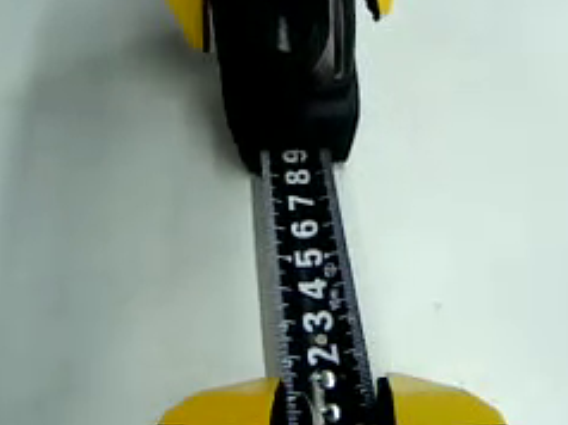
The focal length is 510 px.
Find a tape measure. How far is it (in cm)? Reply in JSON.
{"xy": [316, 321], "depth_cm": 13.1}
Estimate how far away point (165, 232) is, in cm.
16.1
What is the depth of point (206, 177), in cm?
17.6
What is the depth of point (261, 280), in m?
0.149
